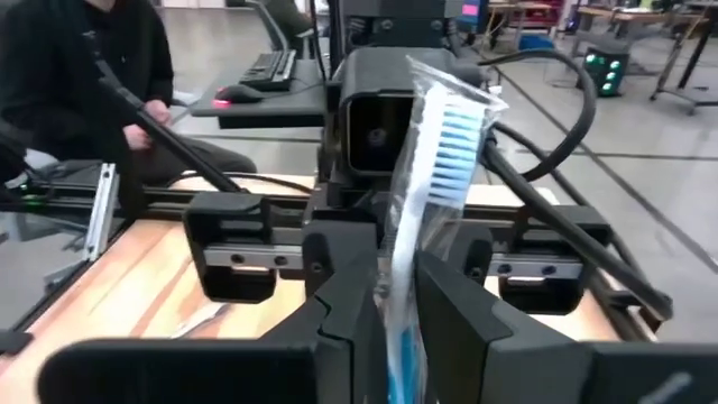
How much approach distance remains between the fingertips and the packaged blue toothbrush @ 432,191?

0.5 inches

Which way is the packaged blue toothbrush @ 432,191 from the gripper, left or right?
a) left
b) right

b)

